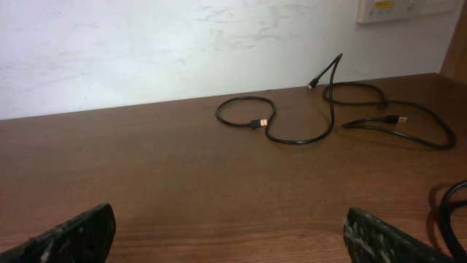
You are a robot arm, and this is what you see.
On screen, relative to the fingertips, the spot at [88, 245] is lower.
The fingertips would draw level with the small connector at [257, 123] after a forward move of 0.365 meters.
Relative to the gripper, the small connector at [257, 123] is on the right.
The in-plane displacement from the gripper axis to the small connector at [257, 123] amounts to 0.049 meters to the right and 0.112 meters down.
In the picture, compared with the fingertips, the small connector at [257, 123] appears higher.
